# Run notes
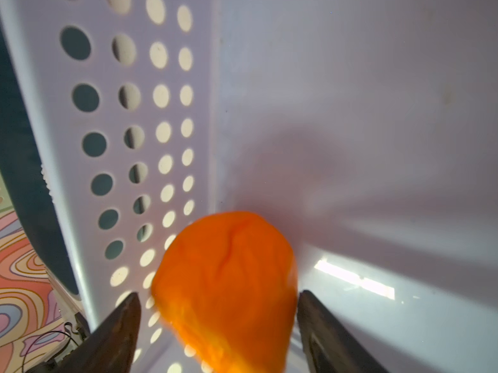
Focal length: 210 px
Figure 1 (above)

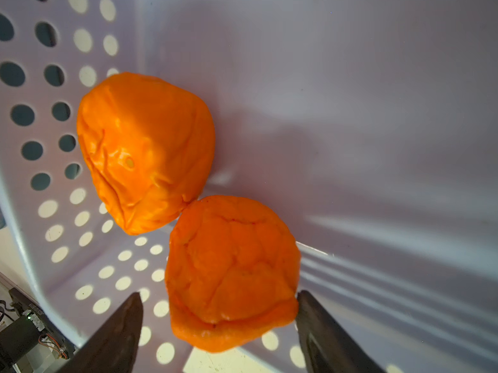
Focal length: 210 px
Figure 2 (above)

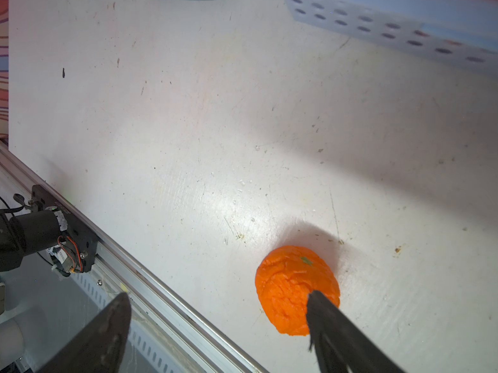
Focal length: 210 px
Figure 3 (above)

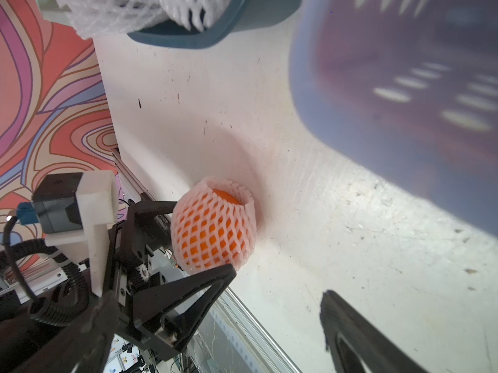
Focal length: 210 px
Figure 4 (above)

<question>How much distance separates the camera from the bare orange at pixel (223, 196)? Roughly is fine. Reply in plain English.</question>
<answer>Approximately 206 millimetres.</answer>
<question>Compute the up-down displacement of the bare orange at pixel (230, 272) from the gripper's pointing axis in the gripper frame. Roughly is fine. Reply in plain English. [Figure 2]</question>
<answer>Go 18 millimetres up.</answer>
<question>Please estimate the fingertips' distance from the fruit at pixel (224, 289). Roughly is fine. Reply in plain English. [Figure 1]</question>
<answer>23 millimetres.</answer>
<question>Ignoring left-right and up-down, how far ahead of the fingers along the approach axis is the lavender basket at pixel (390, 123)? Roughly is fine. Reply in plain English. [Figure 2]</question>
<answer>Estimated 29 millimetres.</answer>
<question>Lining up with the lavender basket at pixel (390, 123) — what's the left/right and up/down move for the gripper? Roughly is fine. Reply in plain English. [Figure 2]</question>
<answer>70 millimetres to the right and 68 millimetres up in the end effector's frame.</answer>
